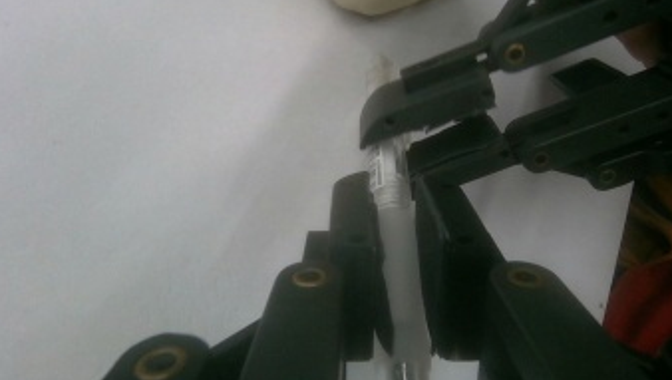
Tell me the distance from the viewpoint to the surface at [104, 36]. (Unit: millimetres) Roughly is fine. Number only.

184

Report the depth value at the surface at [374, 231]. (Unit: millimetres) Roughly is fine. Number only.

85

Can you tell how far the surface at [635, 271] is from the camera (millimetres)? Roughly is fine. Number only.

278

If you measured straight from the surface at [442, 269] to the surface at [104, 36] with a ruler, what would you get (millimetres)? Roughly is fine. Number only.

176

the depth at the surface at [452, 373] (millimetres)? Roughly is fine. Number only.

157

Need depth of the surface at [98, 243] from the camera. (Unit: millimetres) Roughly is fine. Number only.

152

